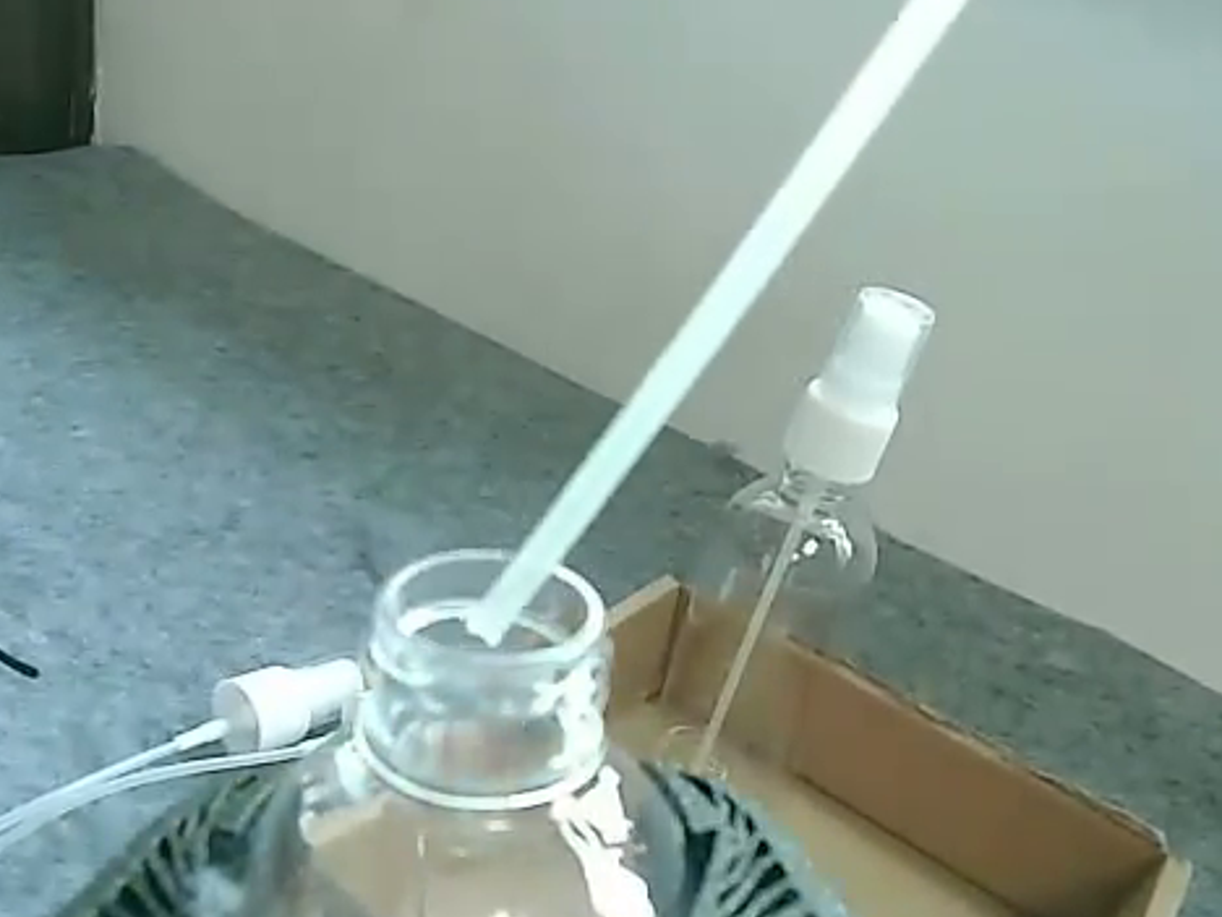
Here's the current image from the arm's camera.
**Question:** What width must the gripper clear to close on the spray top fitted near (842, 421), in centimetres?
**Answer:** 1.7 cm

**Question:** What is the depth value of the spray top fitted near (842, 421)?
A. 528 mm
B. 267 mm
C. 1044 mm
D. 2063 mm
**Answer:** B

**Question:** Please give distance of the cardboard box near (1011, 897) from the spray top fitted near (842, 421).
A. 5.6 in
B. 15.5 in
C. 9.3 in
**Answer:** A

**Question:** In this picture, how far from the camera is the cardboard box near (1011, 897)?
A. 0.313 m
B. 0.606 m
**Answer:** A

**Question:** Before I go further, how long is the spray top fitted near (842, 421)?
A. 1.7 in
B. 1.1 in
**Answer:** A

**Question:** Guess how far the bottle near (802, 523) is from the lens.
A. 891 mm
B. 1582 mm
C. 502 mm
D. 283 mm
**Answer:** D

